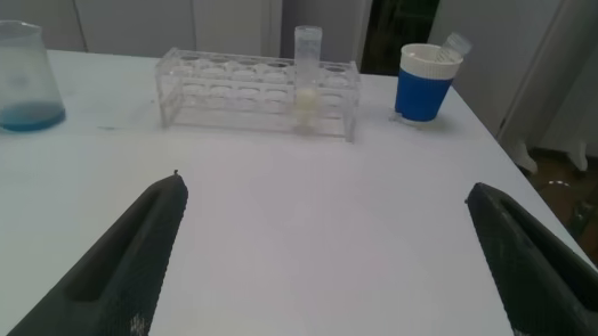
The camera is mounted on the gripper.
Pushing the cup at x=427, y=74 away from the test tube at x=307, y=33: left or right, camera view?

Right.

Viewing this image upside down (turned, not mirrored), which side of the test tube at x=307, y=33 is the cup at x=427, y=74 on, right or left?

Left.

